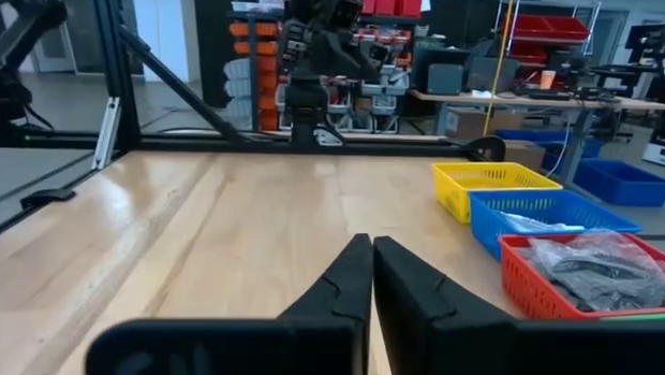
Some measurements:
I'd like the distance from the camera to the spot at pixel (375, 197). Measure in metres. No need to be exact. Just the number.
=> 0.55
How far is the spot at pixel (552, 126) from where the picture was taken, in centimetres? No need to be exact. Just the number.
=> 284
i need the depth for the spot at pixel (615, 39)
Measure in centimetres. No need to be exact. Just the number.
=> 356
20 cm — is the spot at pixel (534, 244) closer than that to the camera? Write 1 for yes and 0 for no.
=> 0
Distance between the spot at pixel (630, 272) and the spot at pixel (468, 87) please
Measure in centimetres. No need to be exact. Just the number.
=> 194
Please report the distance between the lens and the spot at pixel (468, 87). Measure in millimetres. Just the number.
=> 2055
